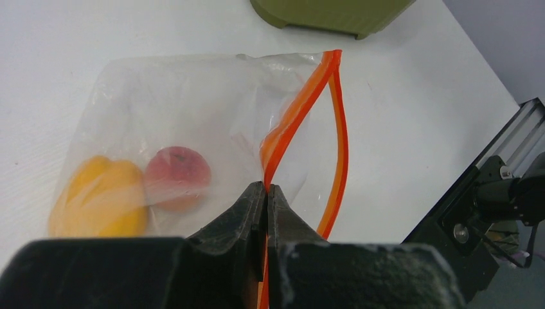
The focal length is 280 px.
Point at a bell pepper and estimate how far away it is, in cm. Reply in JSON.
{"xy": [99, 209], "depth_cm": 25.4}
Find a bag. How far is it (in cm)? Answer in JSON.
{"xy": [191, 130], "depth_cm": 33.0}
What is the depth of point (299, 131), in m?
0.388
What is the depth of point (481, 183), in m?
0.459
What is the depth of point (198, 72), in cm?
35.2
